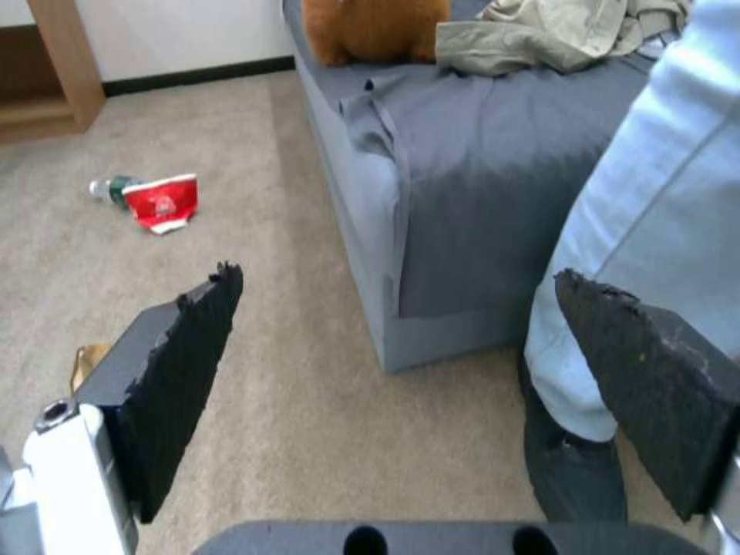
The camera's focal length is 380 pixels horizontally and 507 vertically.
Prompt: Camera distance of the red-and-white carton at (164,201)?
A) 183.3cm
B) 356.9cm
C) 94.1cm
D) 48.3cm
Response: C

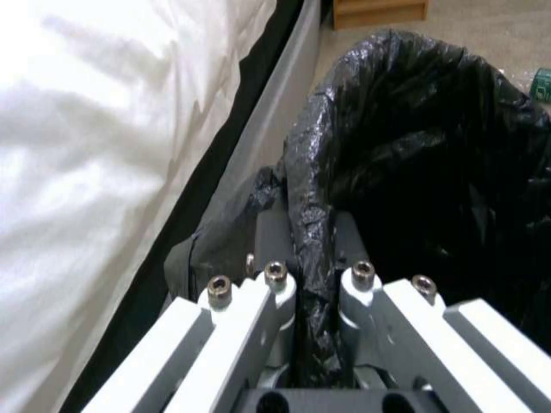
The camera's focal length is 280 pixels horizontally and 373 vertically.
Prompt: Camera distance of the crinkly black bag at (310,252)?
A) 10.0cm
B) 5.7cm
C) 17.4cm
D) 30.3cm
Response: A

